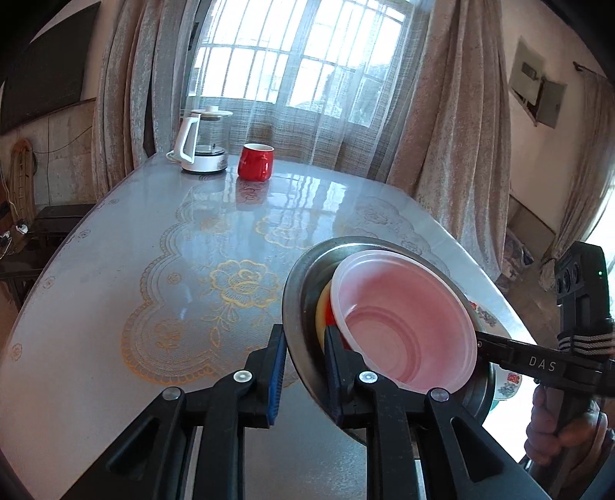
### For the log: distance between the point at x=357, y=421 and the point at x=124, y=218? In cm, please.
approx 46.2 centimeters

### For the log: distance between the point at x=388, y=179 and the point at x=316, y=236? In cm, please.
approx 80.7 centimeters

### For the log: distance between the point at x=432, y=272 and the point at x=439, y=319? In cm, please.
approx 3.9 centimeters

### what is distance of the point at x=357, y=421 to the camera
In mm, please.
The camera is 65 millimeters from the point at x=357, y=421.

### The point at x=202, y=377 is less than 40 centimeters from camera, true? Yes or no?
yes

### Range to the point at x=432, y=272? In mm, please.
Somewhere near 173 millimeters.

